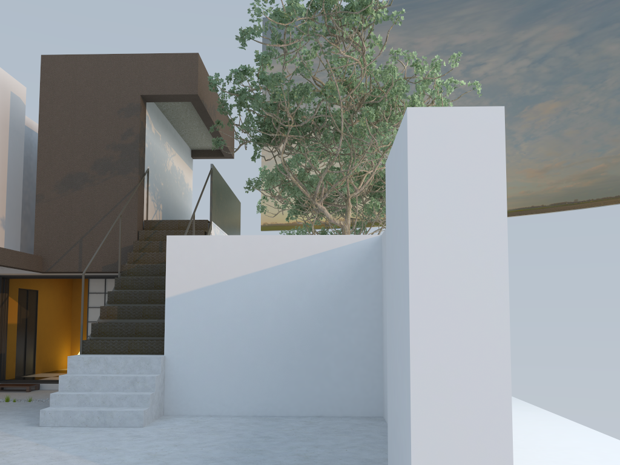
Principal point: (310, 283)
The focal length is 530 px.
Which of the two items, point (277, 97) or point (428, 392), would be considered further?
point (277, 97)

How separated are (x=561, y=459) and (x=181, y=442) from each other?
536 centimetres

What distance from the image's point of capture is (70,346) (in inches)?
486

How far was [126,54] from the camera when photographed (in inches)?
362

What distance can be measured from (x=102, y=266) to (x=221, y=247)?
10.6 feet

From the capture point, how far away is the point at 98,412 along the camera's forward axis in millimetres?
5887

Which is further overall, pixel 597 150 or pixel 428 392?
pixel 597 150

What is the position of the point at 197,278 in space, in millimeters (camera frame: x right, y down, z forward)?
(-1421, -61, 6726)

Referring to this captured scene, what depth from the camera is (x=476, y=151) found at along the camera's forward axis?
8.74 feet

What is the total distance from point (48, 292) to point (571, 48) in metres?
17.4

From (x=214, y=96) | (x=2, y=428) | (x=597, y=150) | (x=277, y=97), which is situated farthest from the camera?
(x=597, y=150)

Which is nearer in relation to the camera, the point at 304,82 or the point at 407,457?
the point at 407,457

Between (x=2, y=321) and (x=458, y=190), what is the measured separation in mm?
9517

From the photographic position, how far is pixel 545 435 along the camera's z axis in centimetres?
898

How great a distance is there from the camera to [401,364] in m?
2.89

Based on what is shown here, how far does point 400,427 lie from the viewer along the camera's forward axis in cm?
294

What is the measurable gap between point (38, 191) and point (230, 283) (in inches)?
180

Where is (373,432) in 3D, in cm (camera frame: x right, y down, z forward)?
(67, 157, 564)

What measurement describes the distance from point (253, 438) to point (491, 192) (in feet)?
12.0

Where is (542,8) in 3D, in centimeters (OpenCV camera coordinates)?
(793, -934, 1821)

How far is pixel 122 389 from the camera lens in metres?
6.29

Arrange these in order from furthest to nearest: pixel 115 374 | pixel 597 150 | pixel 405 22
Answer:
pixel 405 22 > pixel 597 150 > pixel 115 374

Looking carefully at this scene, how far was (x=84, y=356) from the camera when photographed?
6538 mm
